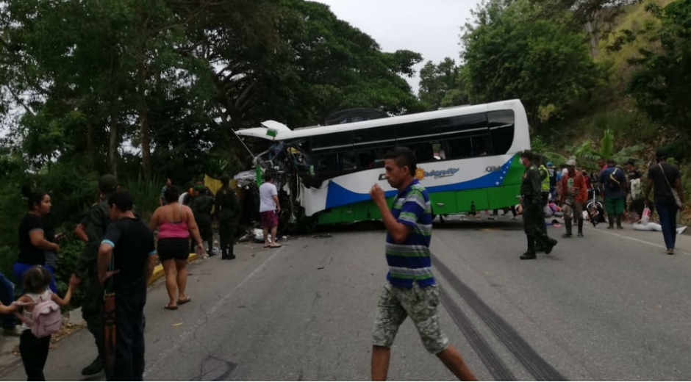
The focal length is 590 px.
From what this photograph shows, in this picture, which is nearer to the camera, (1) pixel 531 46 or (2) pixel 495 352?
(2) pixel 495 352

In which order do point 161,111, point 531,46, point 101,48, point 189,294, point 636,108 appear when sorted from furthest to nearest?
point 531,46
point 636,108
point 161,111
point 101,48
point 189,294

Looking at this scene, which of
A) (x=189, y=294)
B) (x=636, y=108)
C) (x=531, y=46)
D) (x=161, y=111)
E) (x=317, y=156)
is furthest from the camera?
(x=531, y=46)

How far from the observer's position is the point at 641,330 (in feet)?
19.7

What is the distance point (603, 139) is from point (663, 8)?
16.8ft

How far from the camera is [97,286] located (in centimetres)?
546

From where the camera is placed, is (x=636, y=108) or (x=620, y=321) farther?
(x=636, y=108)

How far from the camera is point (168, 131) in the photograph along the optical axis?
860 inches

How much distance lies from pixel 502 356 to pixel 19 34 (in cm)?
1312

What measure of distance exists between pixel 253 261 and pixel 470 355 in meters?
7.67

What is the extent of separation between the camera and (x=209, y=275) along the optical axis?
1099cm

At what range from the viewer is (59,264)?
912 centimetres

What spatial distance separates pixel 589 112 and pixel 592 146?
573 cm

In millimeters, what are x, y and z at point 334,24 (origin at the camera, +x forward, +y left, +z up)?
(33500, 603, 9421)

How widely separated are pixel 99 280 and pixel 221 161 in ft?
60.3

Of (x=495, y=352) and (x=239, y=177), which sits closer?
(x=495, y=352)

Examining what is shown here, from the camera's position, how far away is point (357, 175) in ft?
55.3

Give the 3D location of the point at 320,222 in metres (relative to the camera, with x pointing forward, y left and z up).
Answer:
(17.48, 0.73, -0.94)

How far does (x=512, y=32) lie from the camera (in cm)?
3412

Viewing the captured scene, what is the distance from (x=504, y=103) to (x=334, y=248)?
640 centimetres

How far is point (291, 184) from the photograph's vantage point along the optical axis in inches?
677

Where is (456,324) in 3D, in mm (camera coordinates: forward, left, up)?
(6508, -1216, -1467)

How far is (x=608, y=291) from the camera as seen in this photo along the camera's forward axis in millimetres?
7832
